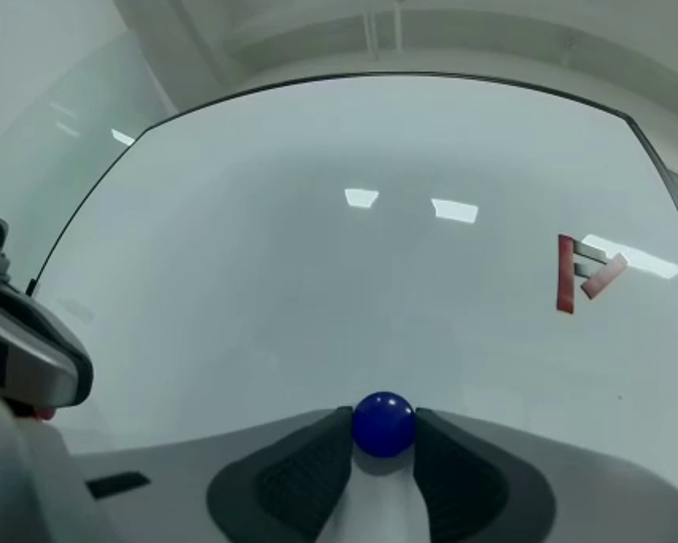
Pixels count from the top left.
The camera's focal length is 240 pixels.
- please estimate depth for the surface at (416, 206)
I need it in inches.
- Roughly 6.6 inches.
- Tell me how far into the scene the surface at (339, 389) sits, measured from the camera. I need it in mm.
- It's 118 millimeters away.
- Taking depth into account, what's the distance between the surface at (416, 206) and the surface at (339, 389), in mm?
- About 132 millimeters.
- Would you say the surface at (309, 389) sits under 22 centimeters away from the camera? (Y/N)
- Y
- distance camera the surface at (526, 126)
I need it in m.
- It's about 0.189 meters away.
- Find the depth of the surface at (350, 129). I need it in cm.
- 24.7 centimeters from the camera.
